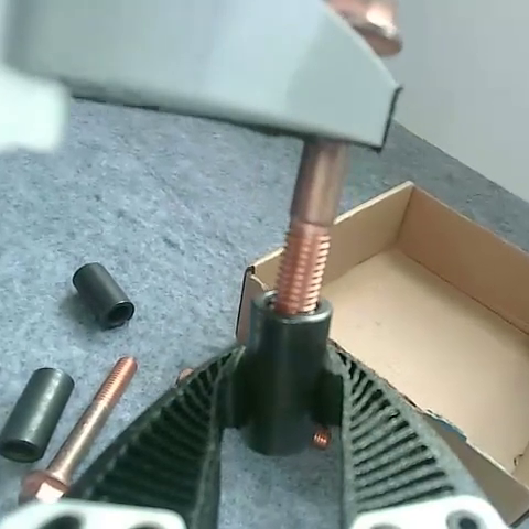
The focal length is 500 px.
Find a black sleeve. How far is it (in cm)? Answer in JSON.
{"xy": [282, 369], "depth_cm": 10.7}
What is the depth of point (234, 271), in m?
0.306
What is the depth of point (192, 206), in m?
0.347
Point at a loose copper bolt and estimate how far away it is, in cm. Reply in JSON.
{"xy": [84, 428], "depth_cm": 20.1}
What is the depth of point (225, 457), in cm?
21.6
